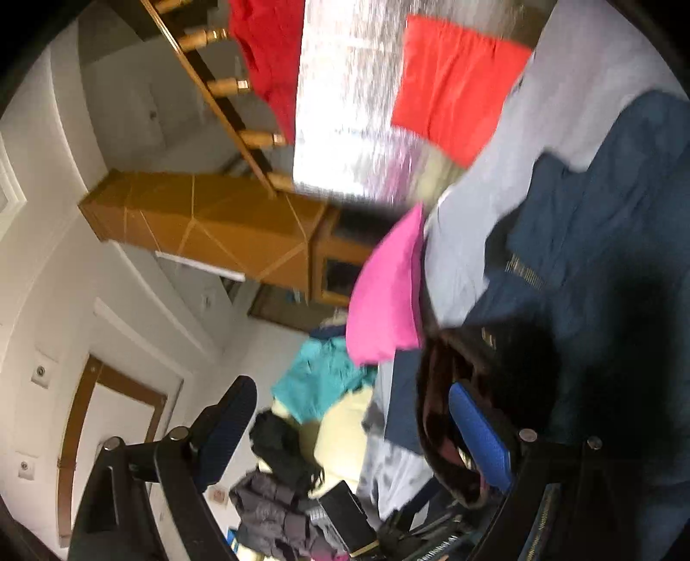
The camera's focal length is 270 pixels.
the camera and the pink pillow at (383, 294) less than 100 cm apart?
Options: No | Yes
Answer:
Yes
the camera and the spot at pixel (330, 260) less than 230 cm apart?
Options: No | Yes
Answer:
Yes
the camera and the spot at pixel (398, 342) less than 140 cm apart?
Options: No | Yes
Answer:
Yes
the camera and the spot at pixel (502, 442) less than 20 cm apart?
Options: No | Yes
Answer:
Yes
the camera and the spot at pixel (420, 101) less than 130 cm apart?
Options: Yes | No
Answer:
Yes
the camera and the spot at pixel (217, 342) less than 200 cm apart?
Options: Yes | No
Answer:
No
